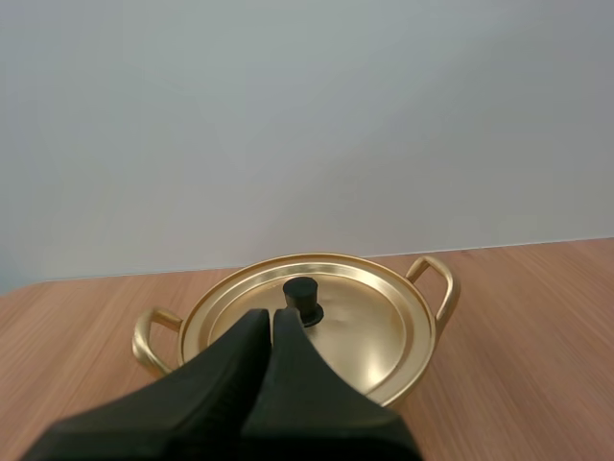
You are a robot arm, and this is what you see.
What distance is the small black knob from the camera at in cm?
24.0
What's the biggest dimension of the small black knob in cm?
3.4
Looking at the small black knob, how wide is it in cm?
2.0
